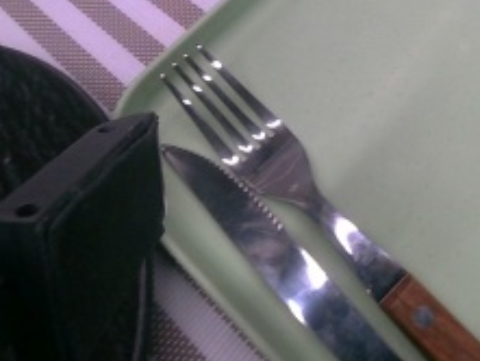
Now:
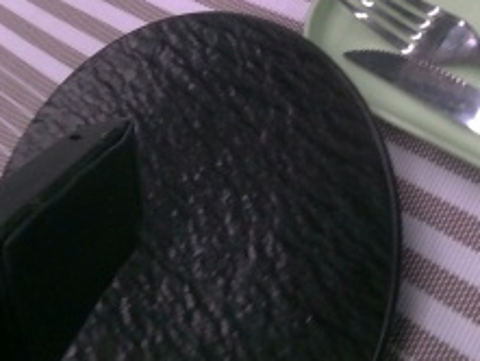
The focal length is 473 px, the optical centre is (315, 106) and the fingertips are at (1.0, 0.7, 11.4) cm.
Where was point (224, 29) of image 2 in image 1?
[21, 76]
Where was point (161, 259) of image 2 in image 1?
out of view
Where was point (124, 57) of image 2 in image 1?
out of view
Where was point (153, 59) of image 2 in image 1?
out of view
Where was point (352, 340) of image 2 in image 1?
out of view
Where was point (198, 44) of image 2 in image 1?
out of view
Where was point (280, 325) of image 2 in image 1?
out of view
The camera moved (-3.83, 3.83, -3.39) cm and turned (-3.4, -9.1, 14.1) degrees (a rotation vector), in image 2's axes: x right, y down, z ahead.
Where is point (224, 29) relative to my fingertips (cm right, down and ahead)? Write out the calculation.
Same point in image 1: (21, 76)
Lens distortion: small
With the camera's turn undone = (21, 76) rotated by (3.4, 9.1, -14.1) degrees = (114, 110)
Parallax in x = 114 − 224 = -110 px
Pixels from centre = 114 − 315 = -201 px
Depth = (focal length × move right − pixels from centre × move ahead) ÷ parallax = (473 × (-3.83) − (-201) × (-3.39)) ÷ (-110) = (-1811.59 − 681.39) ÷ (-110) = -2492.98 ÷ (-110) = 22.7 cm
Right of the camera = (x − centre x) × depth ÷ focal length = (224 − 315) × 22.7 ÷ 473 = -4.4 cm
Down from the camera = (y − centre y) × depth ÷ focal length = (29 − 106) × 22.7 ÷ 473 = -3.7 cm
From the fingertips = (right, down, depth) − fingertips = (-4.4, -3.7, 22.7) − (1.0, 0.7, 11.4) = (-5.4, -4.4, 11.3) cm
Between the fingers? no
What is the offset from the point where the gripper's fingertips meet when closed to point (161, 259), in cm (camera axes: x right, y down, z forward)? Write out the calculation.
Same point in image 1: out of view, so can't triangulate
Depth ≈ 20.8 cm
Right of the camera = (x − centre x) × depth ÷ focal length = (161 − 315) × 20.8 ÷ 473 = -6.8 cm
Down from the camera = (y − centre y) × depth ÷ focal length = (259 − 106) × 20.8 ÷ 473 = 6.7 cm
From the fingertips = (right, down, depth) − fingertips = (-6.8, 6.7, 20.8) − (1.0, 0.7, 11.4) = (-7.8, 6.0, 9.4) cm
Between the fingers? no
